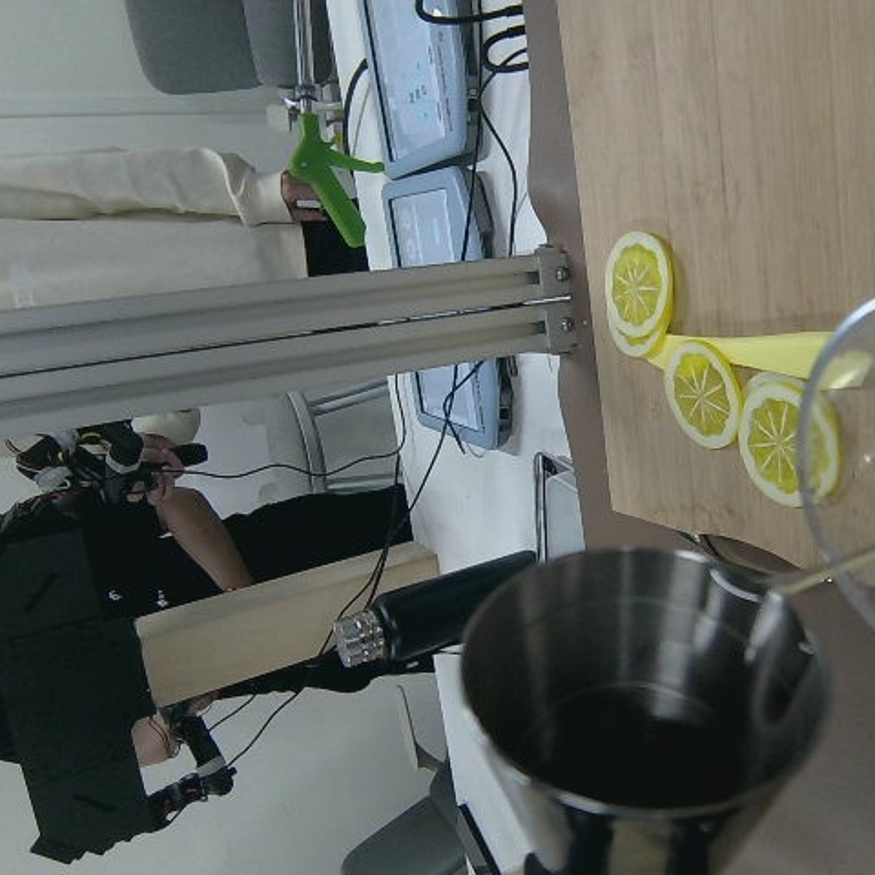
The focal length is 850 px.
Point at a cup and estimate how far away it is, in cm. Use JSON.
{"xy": [644, 688], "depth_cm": 18.7}
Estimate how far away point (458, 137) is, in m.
0.83
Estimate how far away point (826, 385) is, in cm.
14.5
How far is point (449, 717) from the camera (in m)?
1.35
